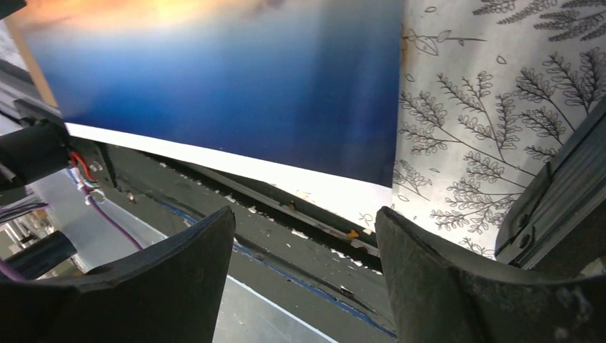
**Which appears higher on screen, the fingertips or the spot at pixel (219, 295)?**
The fingertips

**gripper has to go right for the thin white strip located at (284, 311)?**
No

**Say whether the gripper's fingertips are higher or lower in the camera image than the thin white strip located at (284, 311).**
Higher

